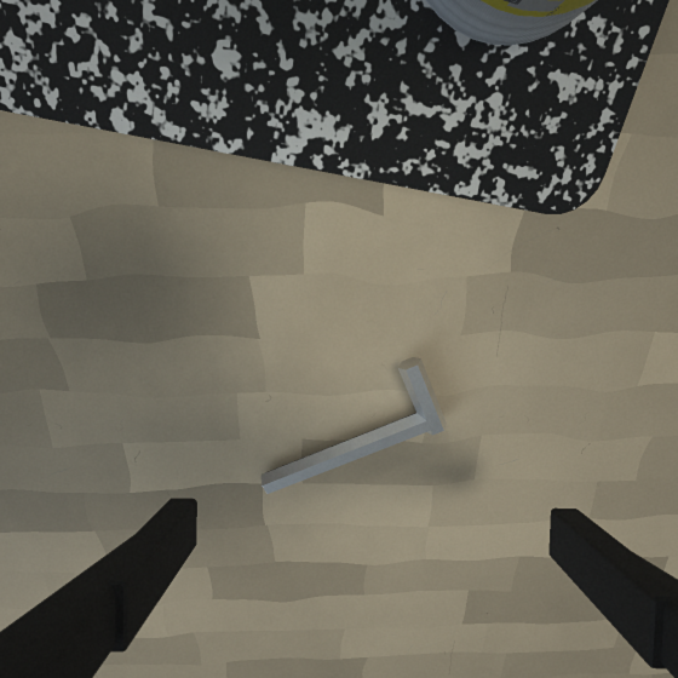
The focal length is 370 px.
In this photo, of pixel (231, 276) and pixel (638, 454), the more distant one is pixel (638, 454).
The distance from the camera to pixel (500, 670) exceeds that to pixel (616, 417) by 2 inches.
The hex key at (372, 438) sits 5 inches from the camera.
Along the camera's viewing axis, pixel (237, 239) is 4 inches out.
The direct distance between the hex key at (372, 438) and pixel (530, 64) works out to 5 inches.
